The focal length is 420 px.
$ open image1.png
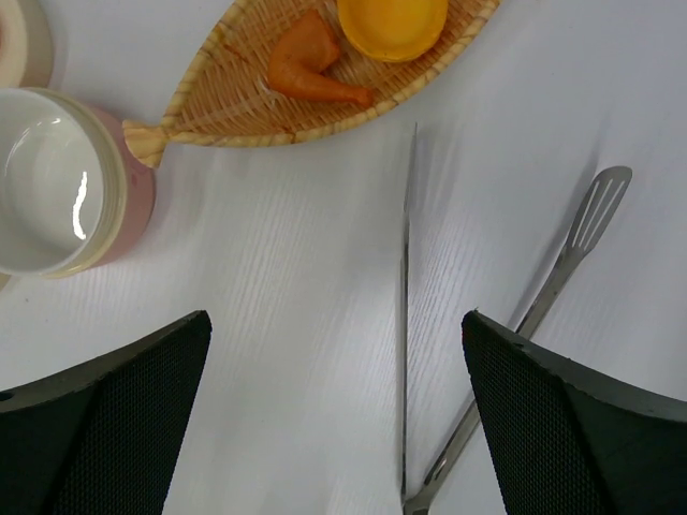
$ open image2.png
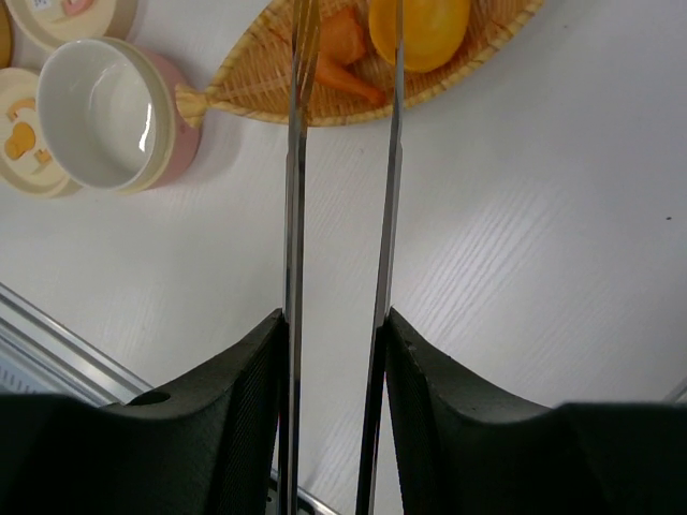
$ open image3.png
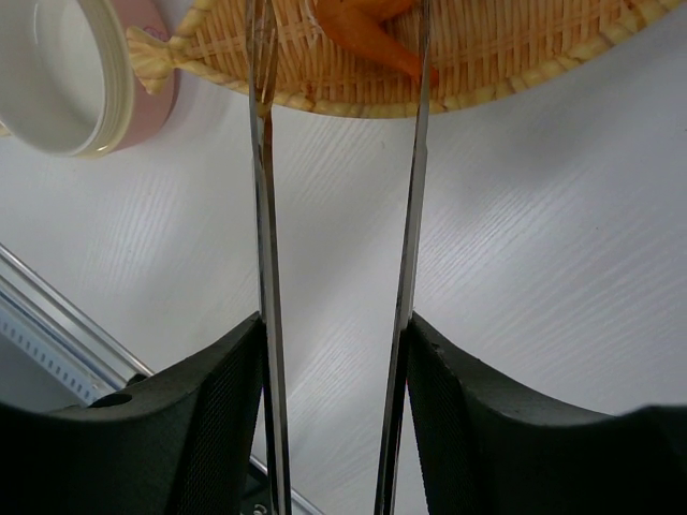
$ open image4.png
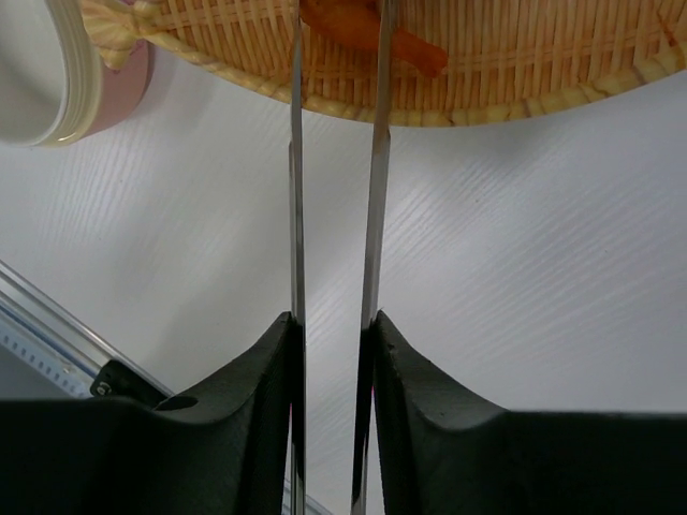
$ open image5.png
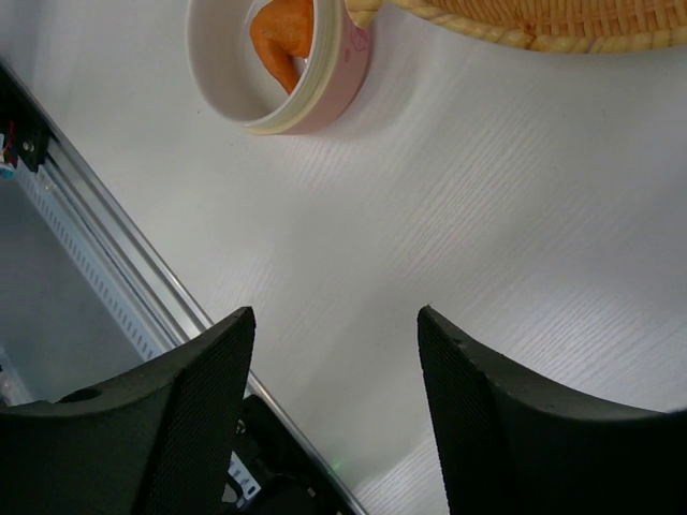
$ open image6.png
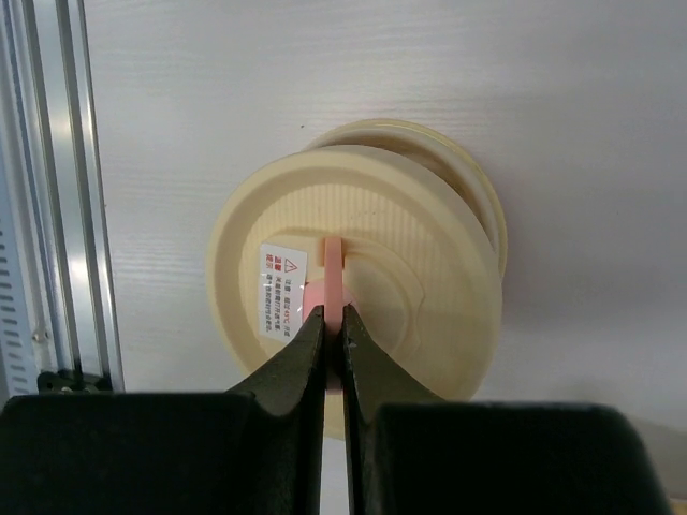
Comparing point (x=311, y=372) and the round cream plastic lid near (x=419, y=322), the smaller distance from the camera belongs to point (x=311, y=372).
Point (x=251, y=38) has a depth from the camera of 24.0cm.
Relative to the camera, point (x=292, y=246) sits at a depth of 15.1cm.
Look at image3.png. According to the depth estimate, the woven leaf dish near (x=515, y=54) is 18.2cm from the camera.
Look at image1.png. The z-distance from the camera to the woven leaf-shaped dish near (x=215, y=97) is 25.6cm.
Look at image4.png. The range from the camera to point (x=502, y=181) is 20.6cm.
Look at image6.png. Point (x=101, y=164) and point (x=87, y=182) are 1.9cm apart.
